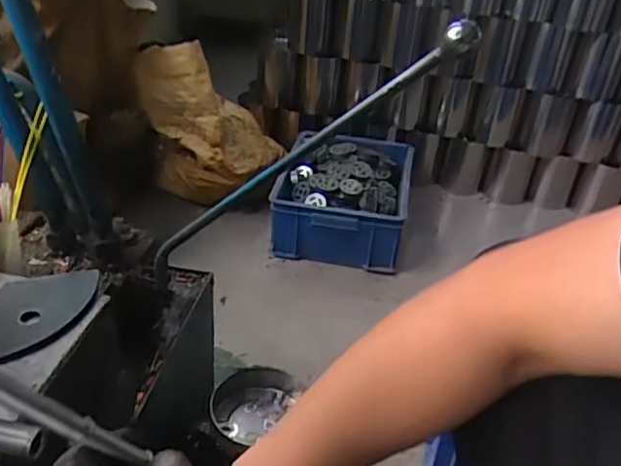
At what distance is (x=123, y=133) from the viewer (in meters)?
1.515

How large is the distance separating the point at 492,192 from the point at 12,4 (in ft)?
4.926

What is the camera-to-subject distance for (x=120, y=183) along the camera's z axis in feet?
5.266

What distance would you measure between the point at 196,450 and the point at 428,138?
1239 mm

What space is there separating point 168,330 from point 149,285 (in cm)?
10.0

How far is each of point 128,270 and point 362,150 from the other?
100.4cm

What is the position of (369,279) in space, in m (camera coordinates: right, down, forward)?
(0.135, 0.107, 1.378)

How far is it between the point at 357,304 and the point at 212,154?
494 millimetres

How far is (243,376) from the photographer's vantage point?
0.795 meters

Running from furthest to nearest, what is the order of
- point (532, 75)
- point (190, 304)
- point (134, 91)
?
point (532, 75), point (134, 91), point (190, 304)

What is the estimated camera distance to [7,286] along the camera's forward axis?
515 mm

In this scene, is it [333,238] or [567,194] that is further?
[567,194]

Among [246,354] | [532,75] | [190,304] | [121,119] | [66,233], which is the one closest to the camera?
[66,233]

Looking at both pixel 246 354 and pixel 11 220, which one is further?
pixel 246 354

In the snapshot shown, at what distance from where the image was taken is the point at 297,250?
1.403 m

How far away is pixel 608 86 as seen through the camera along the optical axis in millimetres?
1603

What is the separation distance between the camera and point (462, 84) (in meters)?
1.726

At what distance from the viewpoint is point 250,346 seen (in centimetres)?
112.9

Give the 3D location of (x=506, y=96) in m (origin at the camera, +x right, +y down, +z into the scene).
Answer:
(0.565, -0.392, 1.742)

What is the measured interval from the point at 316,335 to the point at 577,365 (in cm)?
82.3

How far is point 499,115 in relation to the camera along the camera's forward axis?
1.804 metres

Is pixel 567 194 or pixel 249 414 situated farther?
pixel 567 194

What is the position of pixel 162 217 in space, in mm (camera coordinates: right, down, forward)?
(-430, -45, 1753)
